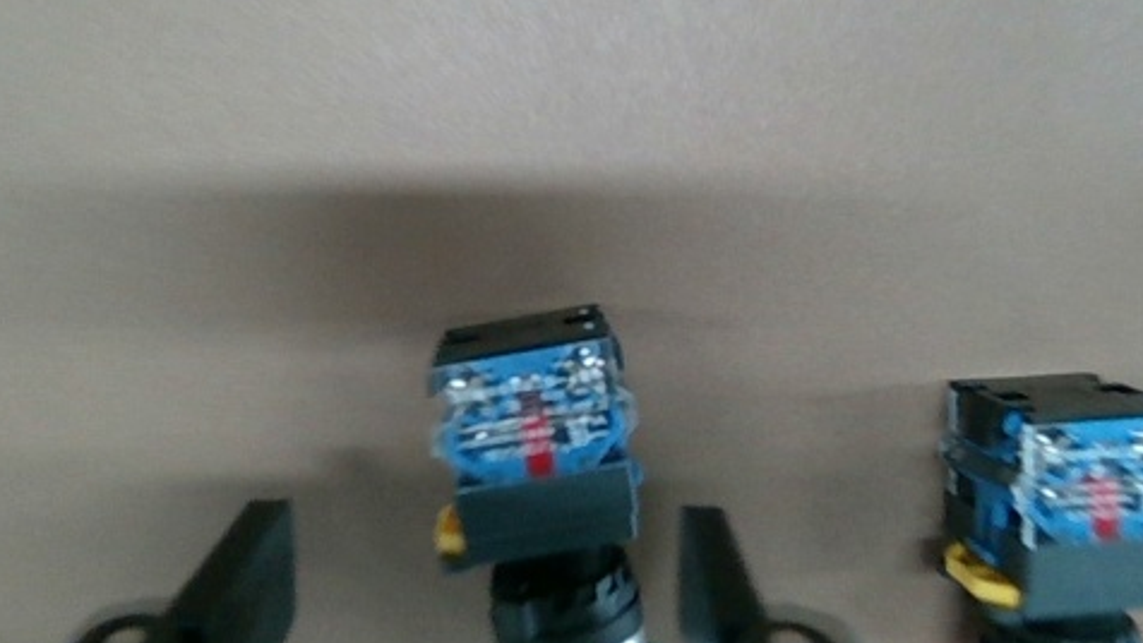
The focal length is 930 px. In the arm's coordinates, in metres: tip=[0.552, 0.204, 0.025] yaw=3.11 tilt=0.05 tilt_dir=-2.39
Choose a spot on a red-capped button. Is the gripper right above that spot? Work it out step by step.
Red-capped button: at (1067, 519)
Spot straight below the gripper: (492, 537)
Offset right in the picture ≈ 0.107 m
Offset up in the picture ≈ 0.000 m
Picture right, in the arm's axes = (cos(yaw), sin(yaw)) = (cos(3.11), sin(3.11)) = (-1.000, 0.032)
Picture up, in the arm's axes = (-sin(yaw), cos(yaw)) = (-0.032, -1.000)
Move = offset right × picture right + offset up × picture up = 0.107 × (-1.000, 0.032) + 0.000 × (-0.032, -1.000) = (-0.107, 0.003) m
Goal = tip + move = (0.552, 0.204) + (-0.107, 0.003) = (0.445, 0.207) m
Distance to move = √((-0.107)² + 0.003²) = 0.107 m
Lined up (within 0.02 m)? 0.107 ≥ 0.02, so no
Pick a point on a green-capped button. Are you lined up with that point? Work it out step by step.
Green-capped button: at (548, 555)
Spot straight below the gripper: (492, 537)
Offset right in the picture ≈ 0.010 m
Offset up in the picture ≈ -0.006 m
Picture right, in the arm's axes = (cos(yaw), sin(yaw)) = (cos(3.11), sin(3.11)) = (-1.000, 0.032)
Picture up, in the arm's axes = (-sin(yaw), cos(yaw)) = (-0.032, -1.000)
Move = offset right × picture right + offset up × picture up = 0.010 × (-1.000, 0.032) + (-0.006) × (-0.032, -1.000) = (-0.010, 0.006) m
Goal = tip + move = (0.552, 0.204) + (-0.010, 0.006) = (0.542, 0.210) m
Distance to move = √((-0.010)² + 0.006²) = 0.012 m
Lined up (within 0.02 m)? 0.012 < 0.02, so yes
